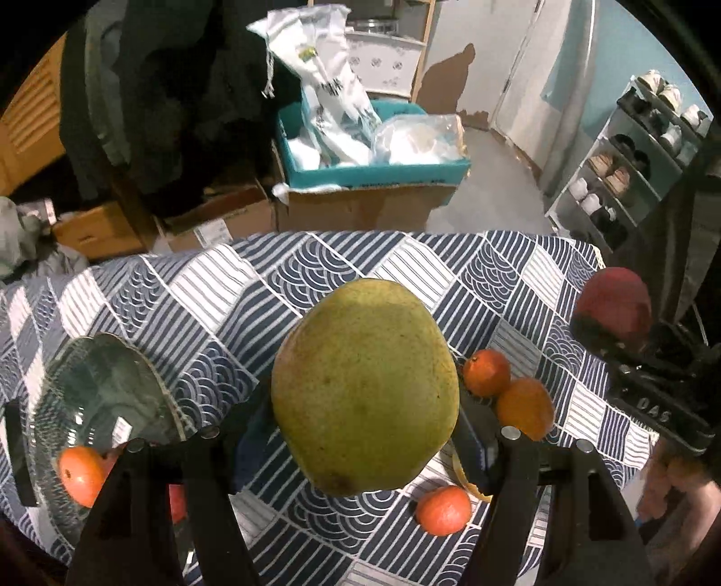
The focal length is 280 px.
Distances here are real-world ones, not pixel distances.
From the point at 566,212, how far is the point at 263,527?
1.414 m

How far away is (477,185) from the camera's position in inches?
41.72

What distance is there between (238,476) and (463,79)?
1828 mm

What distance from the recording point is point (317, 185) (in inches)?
16.02

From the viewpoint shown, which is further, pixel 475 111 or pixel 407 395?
pixel 475 111

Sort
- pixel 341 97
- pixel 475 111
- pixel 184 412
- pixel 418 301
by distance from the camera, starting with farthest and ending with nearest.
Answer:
pixel 475 111
pixel 341 97
pixel 184 412
pixel 418 301

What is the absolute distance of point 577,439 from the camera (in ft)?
0.736

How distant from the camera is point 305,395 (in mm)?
77

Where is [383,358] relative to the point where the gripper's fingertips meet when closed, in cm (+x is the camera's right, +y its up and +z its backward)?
(0.7, 1.9, 5.3)

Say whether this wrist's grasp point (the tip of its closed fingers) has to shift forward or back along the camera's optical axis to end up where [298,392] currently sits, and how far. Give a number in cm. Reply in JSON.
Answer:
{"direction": "back", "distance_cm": 5.2}

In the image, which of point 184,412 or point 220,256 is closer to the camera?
point 184,412

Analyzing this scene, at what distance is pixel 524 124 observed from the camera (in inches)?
47.29

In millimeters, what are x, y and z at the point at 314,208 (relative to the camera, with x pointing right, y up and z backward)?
(-76, 163, -451)

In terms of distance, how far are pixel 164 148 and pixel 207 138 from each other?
0.353 ft

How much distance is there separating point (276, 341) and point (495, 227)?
38.47 inches

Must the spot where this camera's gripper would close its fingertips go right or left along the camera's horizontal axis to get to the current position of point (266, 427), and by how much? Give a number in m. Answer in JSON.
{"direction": "left", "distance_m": 0.032}

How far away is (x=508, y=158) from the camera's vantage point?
128.7 cm

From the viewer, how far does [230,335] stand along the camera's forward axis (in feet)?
0.716

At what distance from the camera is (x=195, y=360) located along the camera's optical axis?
0.210m

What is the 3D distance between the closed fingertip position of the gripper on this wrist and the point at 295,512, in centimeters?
13.2

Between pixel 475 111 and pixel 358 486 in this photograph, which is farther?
pixel 475 111

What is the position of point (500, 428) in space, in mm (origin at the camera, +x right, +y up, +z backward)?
(45, -39, -73)

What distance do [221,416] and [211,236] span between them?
506 mm

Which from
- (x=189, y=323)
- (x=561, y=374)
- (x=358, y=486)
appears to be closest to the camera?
(x=358, y=486)

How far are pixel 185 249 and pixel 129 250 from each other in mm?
284

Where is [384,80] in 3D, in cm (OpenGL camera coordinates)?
(6.2, 54.5, -50.9)

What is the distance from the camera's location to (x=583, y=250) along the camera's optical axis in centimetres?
34.8
